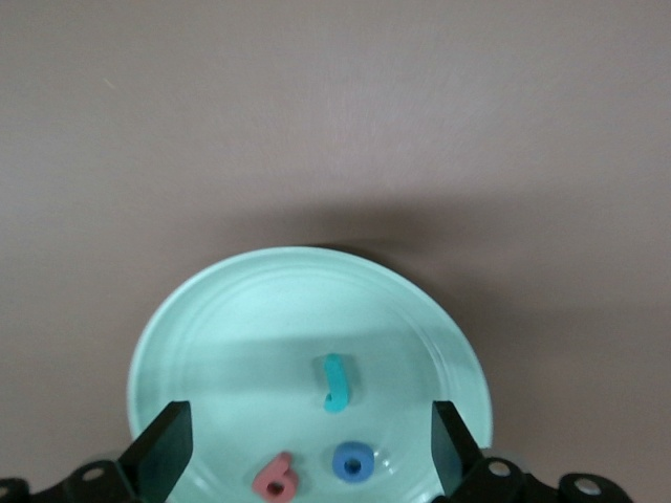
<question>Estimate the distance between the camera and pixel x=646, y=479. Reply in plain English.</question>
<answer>Along the camera's viewing axis, pixel x=646, y=479 is 24 cm out.</answer>
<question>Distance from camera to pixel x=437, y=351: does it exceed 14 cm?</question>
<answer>yes</answer>
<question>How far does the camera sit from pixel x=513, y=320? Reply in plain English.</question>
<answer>Pixel x=513, y=320 lies at roughly 22 cm from the camera.</answer>
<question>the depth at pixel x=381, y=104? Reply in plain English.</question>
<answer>Judging by eye, pixel x=381, y=104 is 21 cm from the camera.</answer>
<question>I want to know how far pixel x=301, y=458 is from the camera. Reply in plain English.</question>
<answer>From the viewpoint of this photo, pixel x=301, y=458 is 25 cm away.</answer>
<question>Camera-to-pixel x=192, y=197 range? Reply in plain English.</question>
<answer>The range from the camera to pixel x=192, y=197 is 22 cm.</answer>
